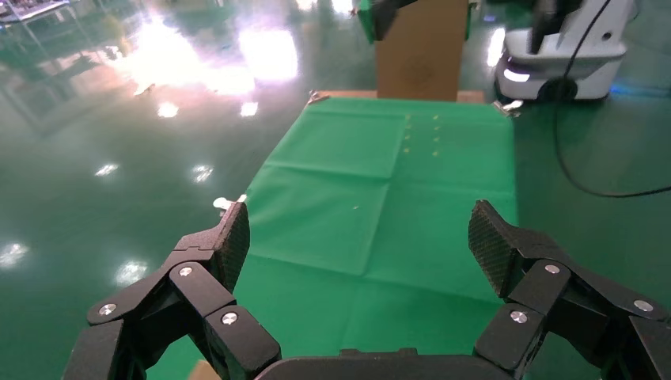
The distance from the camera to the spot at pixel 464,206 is 0.702 metres.
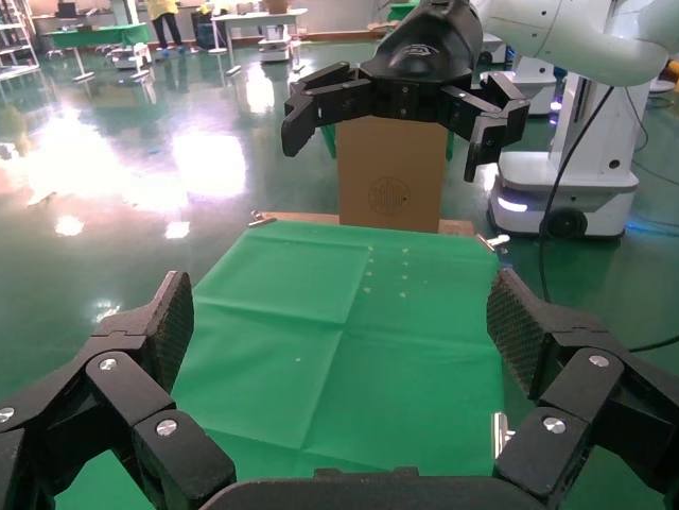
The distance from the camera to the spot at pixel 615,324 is 1.781 metres.
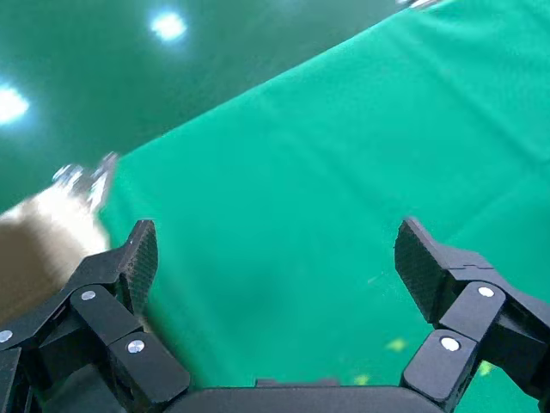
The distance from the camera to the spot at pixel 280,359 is 0.409 metres.
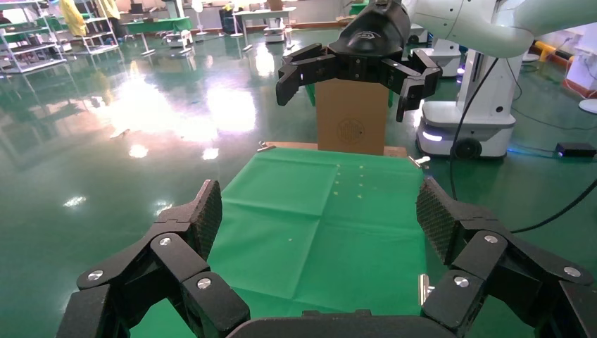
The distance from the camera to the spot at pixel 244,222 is 0.828 metres.
